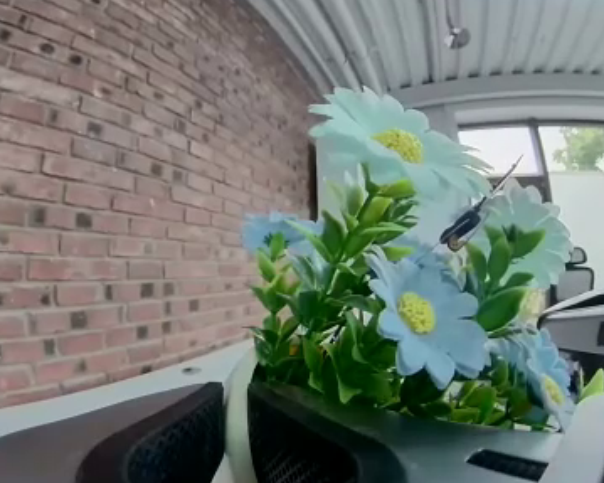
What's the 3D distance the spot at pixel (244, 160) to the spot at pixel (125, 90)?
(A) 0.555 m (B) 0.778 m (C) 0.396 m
(A)

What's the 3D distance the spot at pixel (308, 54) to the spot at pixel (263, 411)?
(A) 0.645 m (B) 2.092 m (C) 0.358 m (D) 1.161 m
(B)

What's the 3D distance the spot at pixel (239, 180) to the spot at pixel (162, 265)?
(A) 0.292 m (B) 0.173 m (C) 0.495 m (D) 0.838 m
(C)

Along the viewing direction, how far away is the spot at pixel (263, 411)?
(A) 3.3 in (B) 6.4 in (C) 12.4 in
(A)

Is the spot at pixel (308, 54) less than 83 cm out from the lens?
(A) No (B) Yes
(A)

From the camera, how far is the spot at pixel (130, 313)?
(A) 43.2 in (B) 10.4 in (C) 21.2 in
(C)

